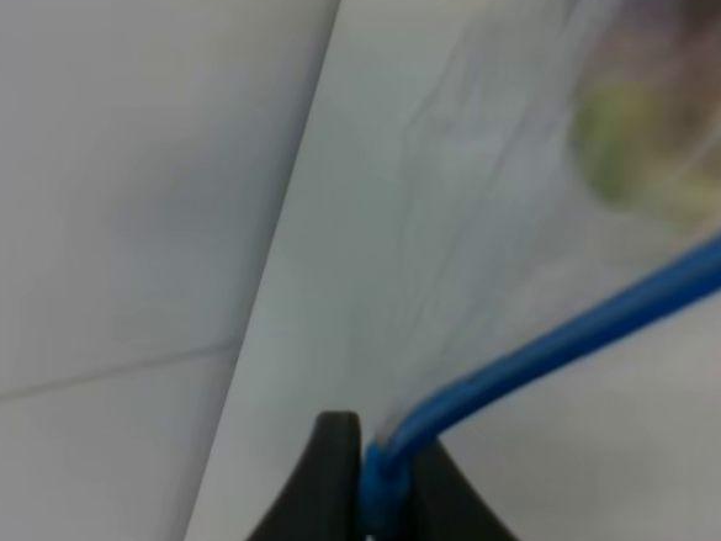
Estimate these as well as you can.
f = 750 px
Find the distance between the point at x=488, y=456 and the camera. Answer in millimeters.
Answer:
About 269 mm.
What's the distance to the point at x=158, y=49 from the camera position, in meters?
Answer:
About 0.31 m.
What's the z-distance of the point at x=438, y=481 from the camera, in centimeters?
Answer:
About 10 cm.
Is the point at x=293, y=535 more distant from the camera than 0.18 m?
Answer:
Nope.
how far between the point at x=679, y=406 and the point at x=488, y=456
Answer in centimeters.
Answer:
About 7 cm.
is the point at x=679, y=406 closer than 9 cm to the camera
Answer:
Nope.
